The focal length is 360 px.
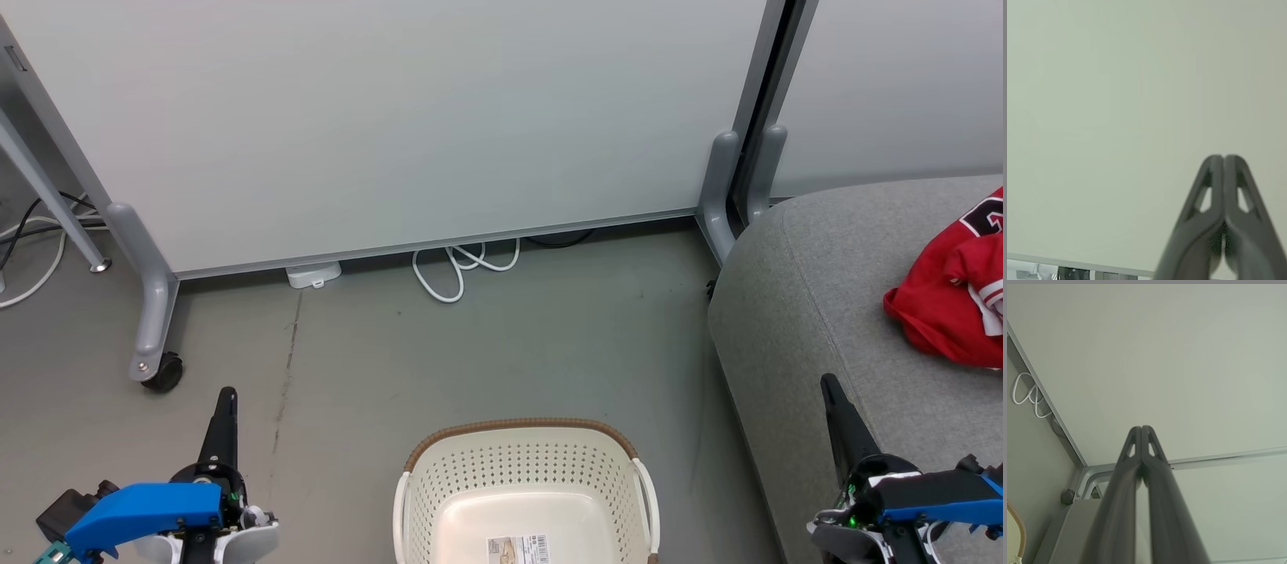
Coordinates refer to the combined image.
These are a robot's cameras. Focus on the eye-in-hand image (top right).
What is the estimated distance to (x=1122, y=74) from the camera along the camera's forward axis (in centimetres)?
73.8

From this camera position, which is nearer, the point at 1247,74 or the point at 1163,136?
the point at 1247,74

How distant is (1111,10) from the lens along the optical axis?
685mm

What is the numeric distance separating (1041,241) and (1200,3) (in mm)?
725

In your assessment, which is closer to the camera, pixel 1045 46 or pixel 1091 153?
pixel 1045 46

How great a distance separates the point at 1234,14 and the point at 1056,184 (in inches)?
22.06

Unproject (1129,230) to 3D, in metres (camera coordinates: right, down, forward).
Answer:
(-0.042, 0.229, 0.934)

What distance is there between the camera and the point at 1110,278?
3.903 feet

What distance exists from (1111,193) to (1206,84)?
35.7 cm

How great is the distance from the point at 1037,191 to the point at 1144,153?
11.17 inches

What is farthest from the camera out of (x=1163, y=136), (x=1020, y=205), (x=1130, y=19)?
(x=1020, y=205)

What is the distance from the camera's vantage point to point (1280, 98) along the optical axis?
700 mm

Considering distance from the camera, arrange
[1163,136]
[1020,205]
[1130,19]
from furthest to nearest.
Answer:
[1020,205] → [1163,136] → [1130,19]

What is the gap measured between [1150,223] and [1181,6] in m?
0.53

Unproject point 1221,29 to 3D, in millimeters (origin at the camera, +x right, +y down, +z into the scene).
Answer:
(138, -209, 660)

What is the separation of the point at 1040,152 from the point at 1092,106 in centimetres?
17.4

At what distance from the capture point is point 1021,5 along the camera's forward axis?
711mm

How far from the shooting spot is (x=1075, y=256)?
1010mm

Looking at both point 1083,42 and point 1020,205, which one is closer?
point 1083,42

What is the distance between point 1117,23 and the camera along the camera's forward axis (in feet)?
2.28

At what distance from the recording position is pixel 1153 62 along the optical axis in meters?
0.72

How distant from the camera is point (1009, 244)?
1.02 m

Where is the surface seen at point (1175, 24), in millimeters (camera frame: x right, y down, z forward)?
(52, -216, 673)
